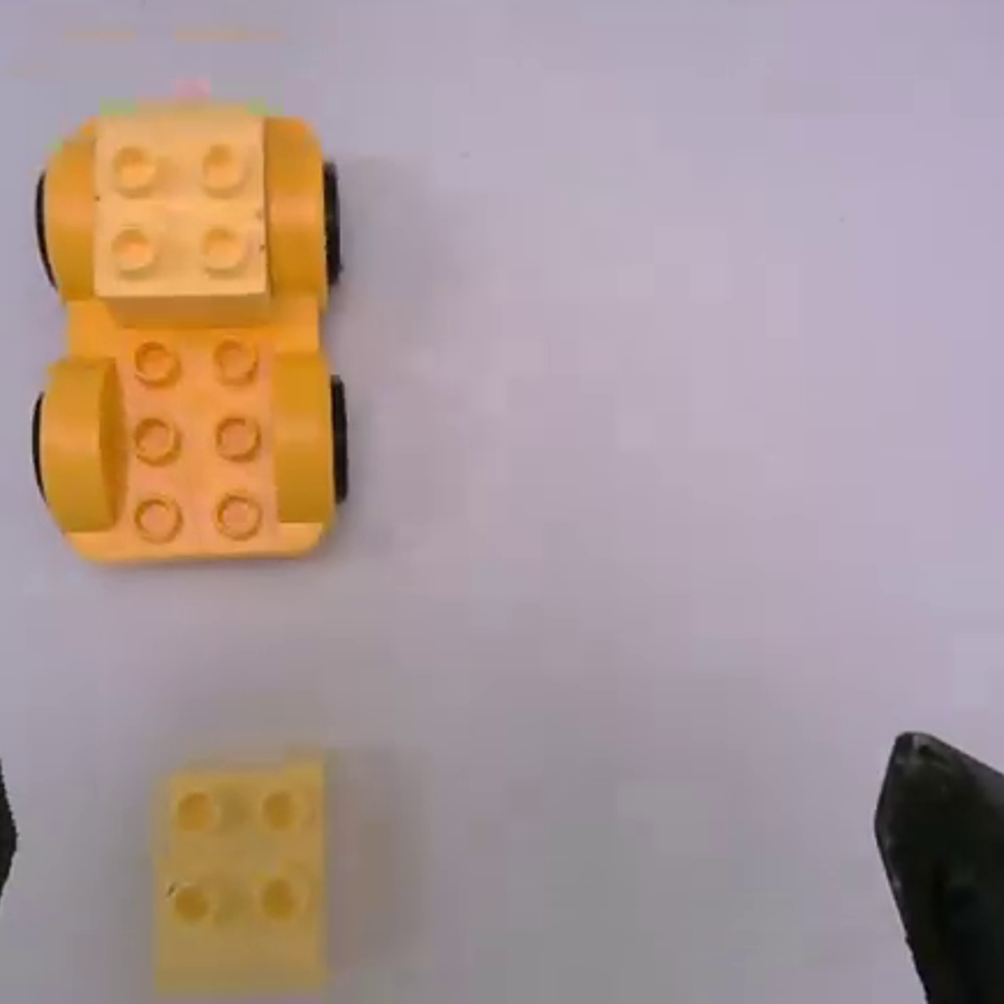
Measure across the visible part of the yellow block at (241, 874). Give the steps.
Physical size ≈ 3.2 cm
Edges: (153, 874), (325, 874)
Size in pixels = 325 - 153 = 172 px
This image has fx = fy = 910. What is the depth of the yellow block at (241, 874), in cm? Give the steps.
Depth = focal length * physical size / size in pixels = 910 * 3.2 / 172 = 16.9 cm
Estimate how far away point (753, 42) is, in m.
0.23
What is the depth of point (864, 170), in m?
0.23
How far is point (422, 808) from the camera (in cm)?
19.6
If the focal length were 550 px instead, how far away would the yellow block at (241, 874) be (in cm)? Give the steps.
Depth = focal length * physical size / size in pixels = 550 * 3.2 / 172 = 10.2 cm
